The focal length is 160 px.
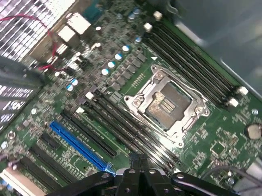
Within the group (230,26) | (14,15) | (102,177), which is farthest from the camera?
(14,15)

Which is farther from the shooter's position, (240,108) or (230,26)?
(240,108)

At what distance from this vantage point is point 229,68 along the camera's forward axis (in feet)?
0.711

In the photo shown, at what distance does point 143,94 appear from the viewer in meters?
0.213

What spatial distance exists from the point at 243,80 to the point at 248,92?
22 mm

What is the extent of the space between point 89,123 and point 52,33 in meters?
0.117

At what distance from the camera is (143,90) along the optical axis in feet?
0.703

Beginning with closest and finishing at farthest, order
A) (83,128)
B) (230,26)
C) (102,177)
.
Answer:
(102,177), (230,26), (83,128)

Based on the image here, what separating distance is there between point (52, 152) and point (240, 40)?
25.9 cm

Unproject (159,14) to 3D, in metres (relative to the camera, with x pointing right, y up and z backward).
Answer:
(0.036, 0.108, -0.202)

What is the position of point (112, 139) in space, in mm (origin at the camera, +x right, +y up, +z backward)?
(-24, -53, -214)

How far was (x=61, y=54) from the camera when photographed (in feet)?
0.665

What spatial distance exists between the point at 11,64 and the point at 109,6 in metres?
0.140

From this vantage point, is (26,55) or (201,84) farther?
(201,84)

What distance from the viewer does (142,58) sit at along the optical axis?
0.212 metres

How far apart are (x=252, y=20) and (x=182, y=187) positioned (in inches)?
5.84

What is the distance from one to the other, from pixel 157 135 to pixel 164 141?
0.012 m

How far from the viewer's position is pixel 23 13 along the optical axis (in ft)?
0.758

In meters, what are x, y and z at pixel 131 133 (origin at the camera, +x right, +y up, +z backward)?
(0.001, -0.044, -0.212)

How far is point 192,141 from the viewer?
21.9 centimetres

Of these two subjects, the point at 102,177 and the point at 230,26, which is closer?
the point at 102,177

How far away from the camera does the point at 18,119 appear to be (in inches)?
8.33

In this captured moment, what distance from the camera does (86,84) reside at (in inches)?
8.48
